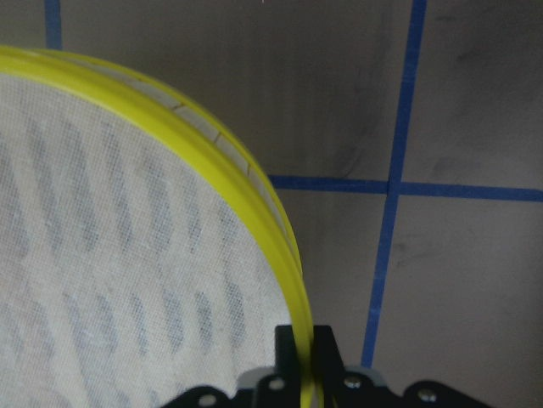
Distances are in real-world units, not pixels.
[INFO] the point at (34, 160) to the point at (400, 309) dist: 28 centimetres
[INFO] measured depth of the point at (227, 163): 12 centimetres
[INFO] the point at (34, 160) z-depth: 16 centimetres
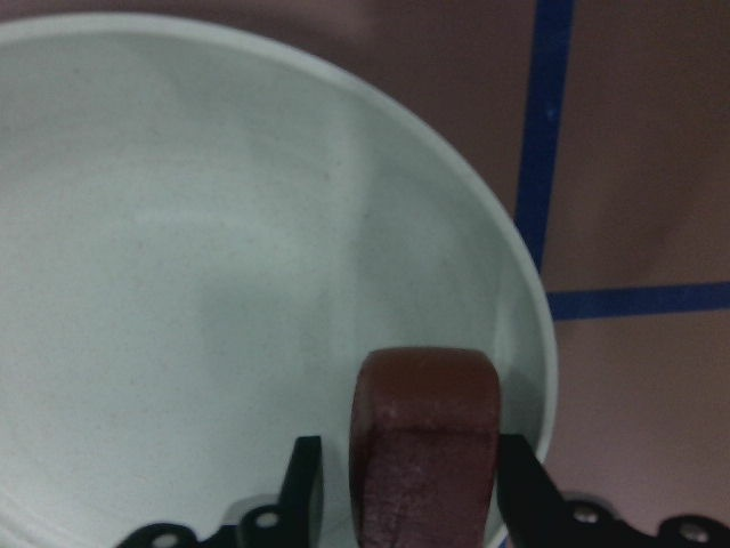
[INFO] the point at (237, 87) to the point at (42, 146) dist: 5 centimetres
[INFO] measured depth of the point at (333, 30): 13 centimetres
[INFO] the point at (42, 146) z-depth: 12 centimetres
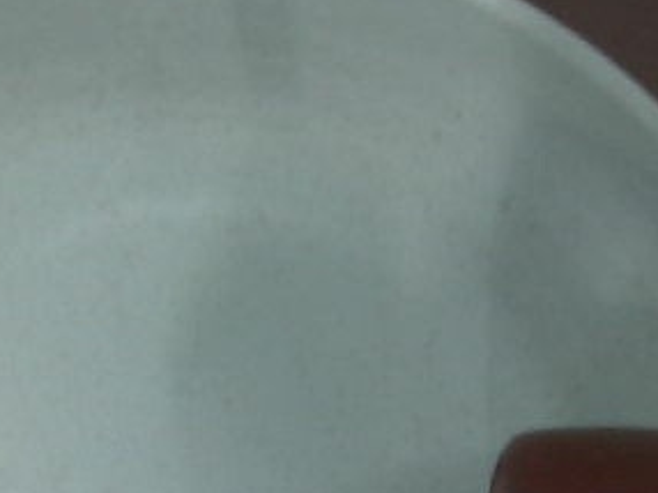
[INFO] the point at (316, 249) to the point at (139, 169) dist: 3 centimetres
[INFO] measured depth of the point at (272, 328): 17 centimetres
[INFO] the point at (297, 272) z-depth: 17 centimetres
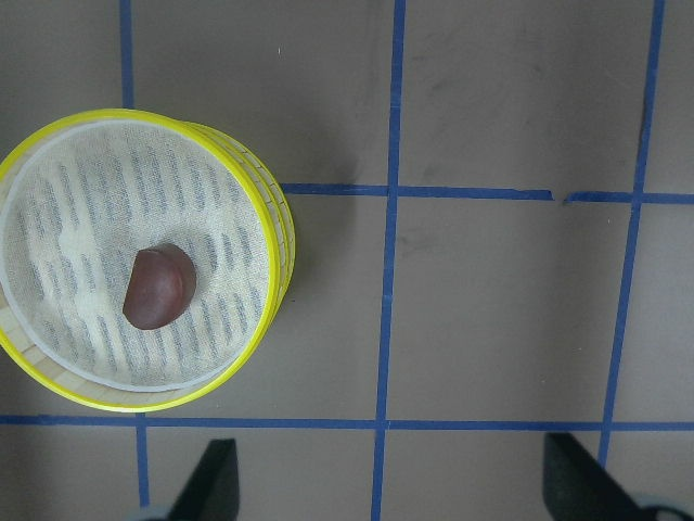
[INFO] the point at (234, 161) to the point at (10, 201) dist: 17 centimetres
[INFO] measured depth of the point at (21, 457): 51 centimetres
[INFO] the point at (616, 170) z-depth: 48 centimetres
